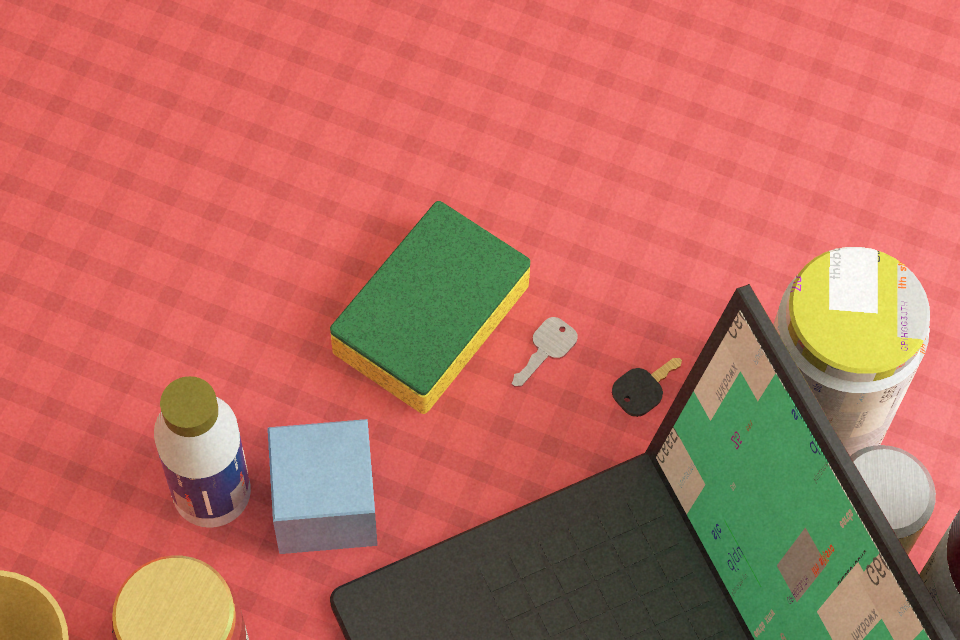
depth of the jar at (x=856, y=337)
(Unit: metres) -> Maybe 1.14 m.
Depth of the key at (x=547, y=346) from the viewer? (Unit: metres) -> 1.30 m or so.
Compute the depth of the bottle at (x=201, y=453) in camera coordinates. (Unit: metres) -> The depth is 1.16 m.
